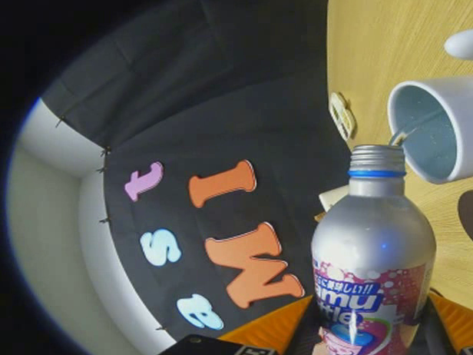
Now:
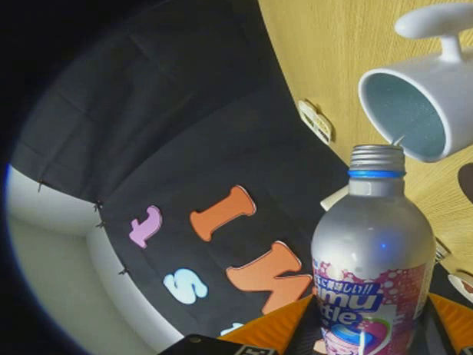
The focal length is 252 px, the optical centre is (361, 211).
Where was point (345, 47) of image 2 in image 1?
[391, 50]
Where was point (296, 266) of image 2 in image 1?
[276, 250]
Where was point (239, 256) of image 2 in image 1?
[223, 229]
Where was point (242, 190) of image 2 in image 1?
[248, 165]
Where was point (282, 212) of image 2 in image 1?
[280, 195]
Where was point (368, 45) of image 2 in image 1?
[416, 54]
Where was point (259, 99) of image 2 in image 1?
[293, 81]
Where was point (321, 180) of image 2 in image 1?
[326, 172]
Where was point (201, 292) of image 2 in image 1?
[173, 256]
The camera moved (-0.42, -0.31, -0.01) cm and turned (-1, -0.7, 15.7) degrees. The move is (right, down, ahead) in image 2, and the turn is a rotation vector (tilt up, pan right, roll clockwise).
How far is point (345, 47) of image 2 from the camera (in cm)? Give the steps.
In image 1: (391, 50)
Lens distortion: too large to triangulate
Estimated depth ≈ 25.8 cm
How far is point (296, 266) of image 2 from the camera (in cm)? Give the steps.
In image 1: (276, 250)
Lens distortion: too large to triangulate
Estimated depth ≈ 77.8 cm
